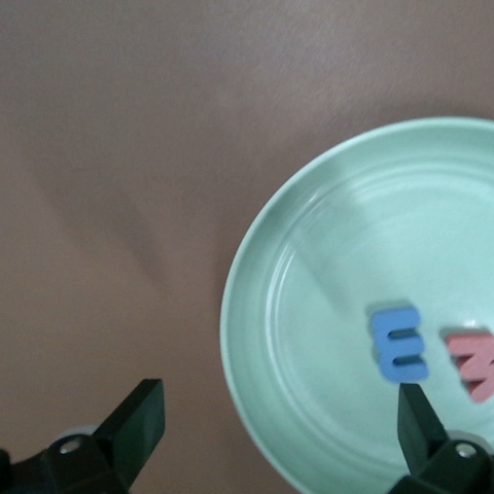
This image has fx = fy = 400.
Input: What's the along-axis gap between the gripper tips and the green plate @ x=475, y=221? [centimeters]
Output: 3.3
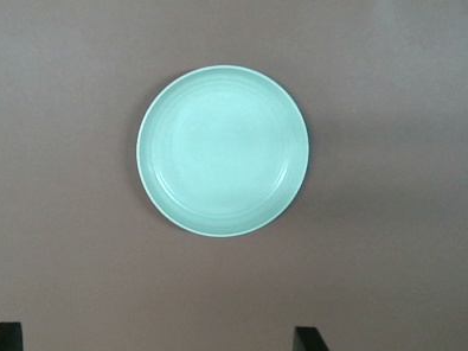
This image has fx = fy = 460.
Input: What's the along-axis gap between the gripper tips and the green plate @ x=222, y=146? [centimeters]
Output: 39.4
